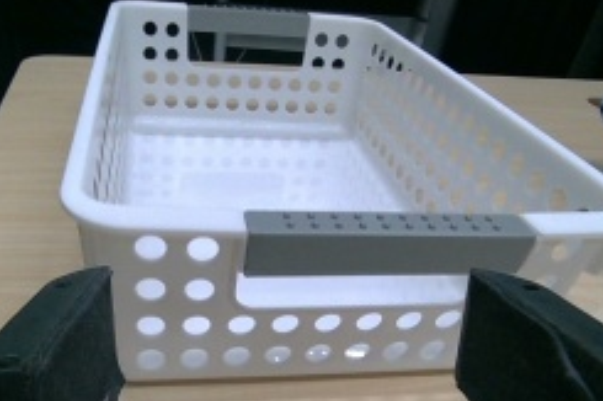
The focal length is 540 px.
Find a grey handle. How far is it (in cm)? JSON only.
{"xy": [303, 244], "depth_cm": 13.3}
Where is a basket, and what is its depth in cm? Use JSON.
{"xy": [294, 198], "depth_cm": 29.9}
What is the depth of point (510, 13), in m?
2.363
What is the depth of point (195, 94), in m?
0.360
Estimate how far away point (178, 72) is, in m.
0.352
